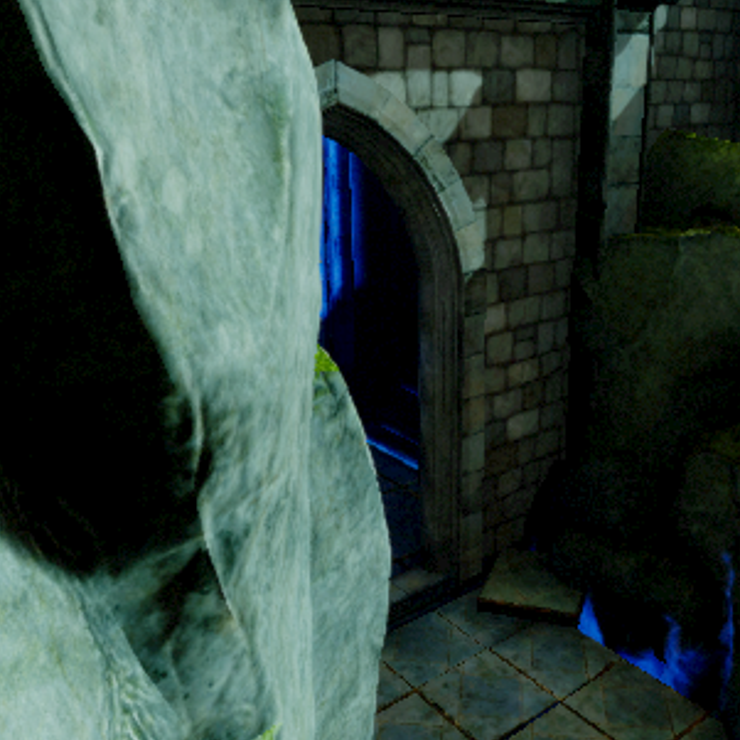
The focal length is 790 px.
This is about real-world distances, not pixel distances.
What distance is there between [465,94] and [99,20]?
647cm

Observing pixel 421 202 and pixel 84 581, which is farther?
pixel 421 202

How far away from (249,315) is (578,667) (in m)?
6.97

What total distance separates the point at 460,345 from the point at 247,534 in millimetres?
6226

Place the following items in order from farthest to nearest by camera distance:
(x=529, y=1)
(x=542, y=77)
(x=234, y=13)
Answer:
(x=542, y=77) > (x=529, y=1) > (x=234, y=13)

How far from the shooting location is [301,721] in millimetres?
2307

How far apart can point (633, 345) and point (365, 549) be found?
5064 mm

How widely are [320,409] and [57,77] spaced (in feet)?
8.81

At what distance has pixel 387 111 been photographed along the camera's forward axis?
6709 mm

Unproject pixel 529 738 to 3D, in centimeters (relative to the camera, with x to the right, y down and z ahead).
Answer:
(136, 313, 680)

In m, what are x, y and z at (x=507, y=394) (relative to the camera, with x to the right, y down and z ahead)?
(1.51, 0.26, 8.64)

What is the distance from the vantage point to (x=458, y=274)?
25.2 ft

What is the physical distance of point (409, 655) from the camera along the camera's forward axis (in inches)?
309

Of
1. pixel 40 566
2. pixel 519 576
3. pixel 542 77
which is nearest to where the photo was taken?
pixel 40 566

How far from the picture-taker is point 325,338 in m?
12.1

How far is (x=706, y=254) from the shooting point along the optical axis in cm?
794

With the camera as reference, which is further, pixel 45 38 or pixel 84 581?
pixel 84 581

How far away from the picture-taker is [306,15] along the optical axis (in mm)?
6132

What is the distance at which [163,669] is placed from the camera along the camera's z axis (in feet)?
5.56

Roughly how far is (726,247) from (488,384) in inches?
110

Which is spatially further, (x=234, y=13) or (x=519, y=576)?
(x=519, y=576)

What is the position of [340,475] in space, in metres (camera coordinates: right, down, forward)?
(-0.15, 0.52, 3.91)

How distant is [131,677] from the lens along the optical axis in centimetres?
165
